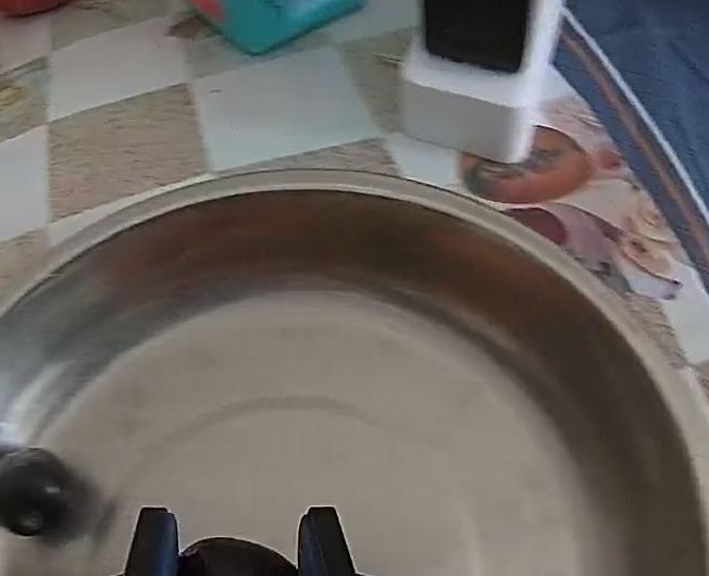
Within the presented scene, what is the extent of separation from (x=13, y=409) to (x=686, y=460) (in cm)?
19.1

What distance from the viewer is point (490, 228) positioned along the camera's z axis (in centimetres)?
18.4

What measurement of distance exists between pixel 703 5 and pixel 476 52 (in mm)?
174

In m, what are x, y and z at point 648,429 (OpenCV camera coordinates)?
(0.077, 0.034, 0.158)

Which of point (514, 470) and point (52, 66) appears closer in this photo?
point (514, 470)

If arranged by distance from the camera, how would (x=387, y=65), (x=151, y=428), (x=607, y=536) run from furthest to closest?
(x=387, y=65) → (x=151, y=428) → (x=607, y=536)

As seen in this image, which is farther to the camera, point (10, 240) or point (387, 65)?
point (387, 65)

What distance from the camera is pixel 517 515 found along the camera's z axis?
0.172 metres

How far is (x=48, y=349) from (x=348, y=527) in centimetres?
10.5

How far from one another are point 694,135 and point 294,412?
0.633ft

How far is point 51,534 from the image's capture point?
0.568 ft

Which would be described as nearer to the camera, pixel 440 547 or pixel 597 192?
pixel 440 547

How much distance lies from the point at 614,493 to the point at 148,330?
147 mm

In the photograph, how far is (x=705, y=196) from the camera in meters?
0.227

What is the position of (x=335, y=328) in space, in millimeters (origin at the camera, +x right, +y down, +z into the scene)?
(-6, 12, 203)

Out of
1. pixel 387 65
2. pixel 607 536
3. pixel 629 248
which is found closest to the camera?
pixel 607 536

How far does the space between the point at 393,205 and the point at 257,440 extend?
79 millimetres

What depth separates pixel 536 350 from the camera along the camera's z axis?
0.604 feet

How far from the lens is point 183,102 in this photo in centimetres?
26.6

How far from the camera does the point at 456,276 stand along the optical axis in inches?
7.60

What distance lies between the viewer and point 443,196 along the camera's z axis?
19.0 cm

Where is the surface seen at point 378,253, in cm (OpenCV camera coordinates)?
(0.7, -1.0, 20.0)

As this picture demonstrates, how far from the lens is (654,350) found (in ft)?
0.528
